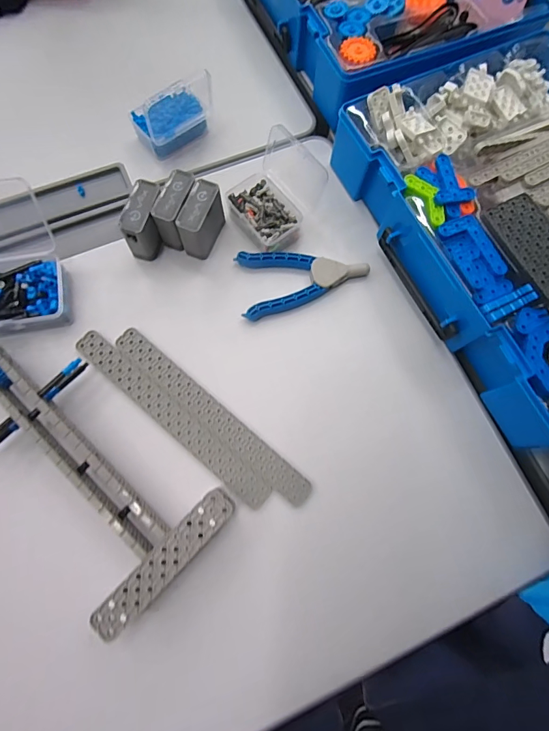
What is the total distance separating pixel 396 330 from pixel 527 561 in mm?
228

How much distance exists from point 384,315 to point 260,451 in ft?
0.600

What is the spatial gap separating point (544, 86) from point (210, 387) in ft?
1.565

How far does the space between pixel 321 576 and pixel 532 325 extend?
0.273 meters

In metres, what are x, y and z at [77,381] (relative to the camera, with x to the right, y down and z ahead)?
(-0.179, 0.015, 0.345)

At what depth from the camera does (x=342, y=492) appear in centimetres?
33.3

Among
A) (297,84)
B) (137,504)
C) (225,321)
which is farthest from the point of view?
(297,84)

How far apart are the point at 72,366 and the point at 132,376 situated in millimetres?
50

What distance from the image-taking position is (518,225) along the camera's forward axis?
34.0 cm

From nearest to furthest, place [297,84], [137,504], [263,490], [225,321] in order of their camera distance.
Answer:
1. [137,504]
2. [263,490]
3. [225,321]
4. [297,84]

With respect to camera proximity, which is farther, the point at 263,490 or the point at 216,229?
the point at 216,229

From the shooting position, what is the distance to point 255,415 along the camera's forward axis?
34.7 cm

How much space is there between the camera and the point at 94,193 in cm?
42.5

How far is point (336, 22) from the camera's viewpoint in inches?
15.57

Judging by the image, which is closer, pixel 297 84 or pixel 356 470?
pixel 356 470

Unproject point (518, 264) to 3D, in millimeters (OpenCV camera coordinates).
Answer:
(211, -88, 329)

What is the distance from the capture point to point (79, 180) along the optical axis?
40.8 centimetres

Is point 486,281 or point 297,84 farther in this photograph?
point 297,84

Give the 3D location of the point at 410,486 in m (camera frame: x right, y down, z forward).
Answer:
(0.119, 0.106, 0.332)

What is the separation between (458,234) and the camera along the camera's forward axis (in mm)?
339

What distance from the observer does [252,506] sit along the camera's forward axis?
1.078 ft

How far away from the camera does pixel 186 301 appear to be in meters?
0.377

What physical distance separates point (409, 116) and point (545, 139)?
0.450 feet
